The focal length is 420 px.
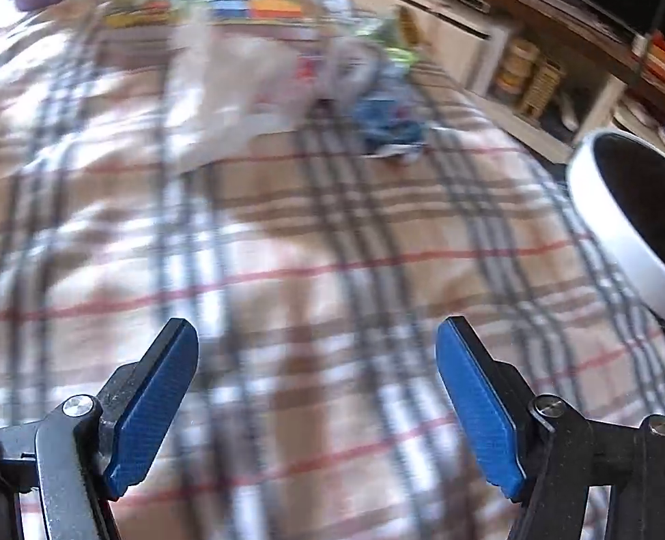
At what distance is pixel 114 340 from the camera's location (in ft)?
0.471

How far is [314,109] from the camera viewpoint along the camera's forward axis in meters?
0.251

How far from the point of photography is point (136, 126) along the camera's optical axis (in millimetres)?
208

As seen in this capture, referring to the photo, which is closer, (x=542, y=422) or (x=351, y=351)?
(x=542, y=422)

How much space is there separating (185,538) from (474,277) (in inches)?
6.72

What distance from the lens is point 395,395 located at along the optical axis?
6.29 inches

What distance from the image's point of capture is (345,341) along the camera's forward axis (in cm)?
16.7

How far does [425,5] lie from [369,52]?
102.8 centimetres

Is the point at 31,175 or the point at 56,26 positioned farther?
the point at 56,26

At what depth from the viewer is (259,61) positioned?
17.3 cm

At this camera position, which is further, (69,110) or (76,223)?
(69,110)

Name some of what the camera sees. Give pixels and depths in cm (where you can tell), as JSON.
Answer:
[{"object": "crumpled white plastic bag", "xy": [223, 93], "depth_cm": 17.5}, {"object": "white-rimmed black-lined bin", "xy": [640, 229]}, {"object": "scrunched blue-and-white wrapper", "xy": [388, 120], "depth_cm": 21.7}, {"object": "table", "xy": [264, 243], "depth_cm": 18.3}]

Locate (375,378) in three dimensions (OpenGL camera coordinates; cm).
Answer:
(1.7, -4.3, -16.2)

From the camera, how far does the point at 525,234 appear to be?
9.07 inches

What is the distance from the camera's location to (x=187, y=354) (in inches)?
4.34

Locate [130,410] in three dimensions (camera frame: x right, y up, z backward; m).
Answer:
(-0.040, -0.030, -0.076)

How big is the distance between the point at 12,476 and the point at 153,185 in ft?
0.516

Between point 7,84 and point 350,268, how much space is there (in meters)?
0.260
